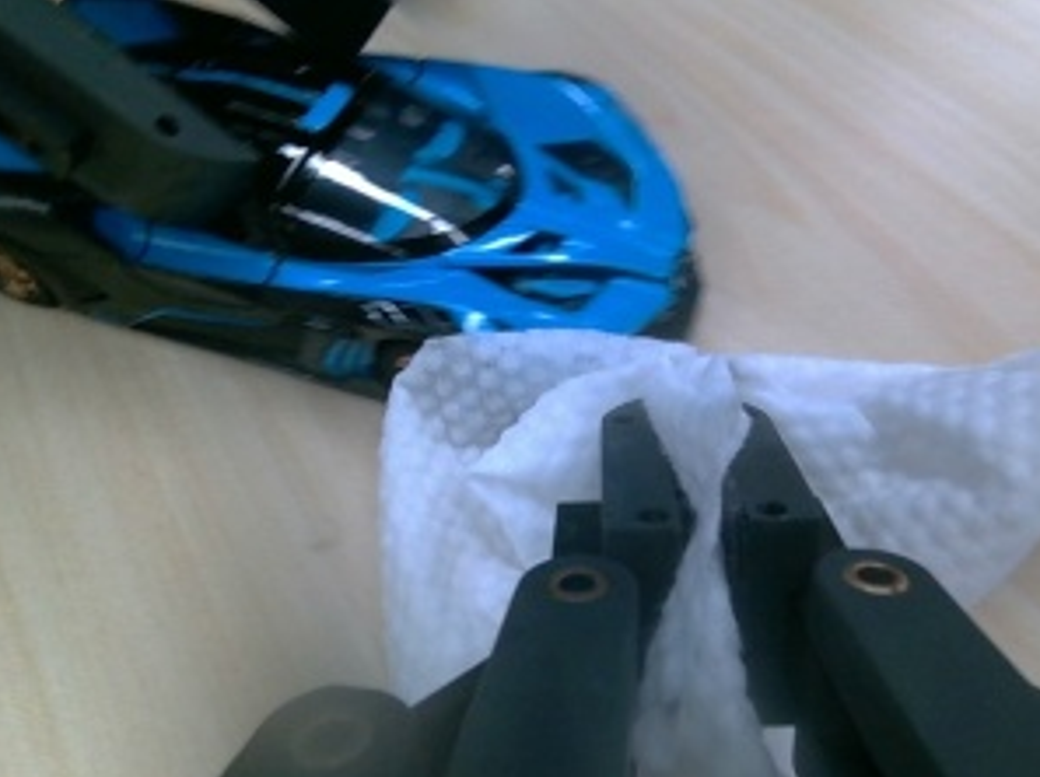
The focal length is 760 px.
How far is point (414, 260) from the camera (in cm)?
12.1
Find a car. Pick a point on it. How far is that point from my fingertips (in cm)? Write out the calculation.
Where the fingertips would meet: at (671, 460), depth ≈ 11.2 cm
Car: at (456, 204), depth ≈ 12.7 cm
Forward = object depth - fingertip depth = 12.7 - 11.2 = 1.5 cm
Right of the fingertips ≈ -3.5 cm
Down from the fingertips ≈ -4.2 cm
Total distance = √(forward² + right² + down²) = √(1.5² + (-3.5)² + (-4.2)²) = 5.7 cm
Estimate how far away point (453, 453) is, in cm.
9.7
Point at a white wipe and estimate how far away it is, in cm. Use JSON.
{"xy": [943, 453], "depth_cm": 9.2}
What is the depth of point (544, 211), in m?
0.128
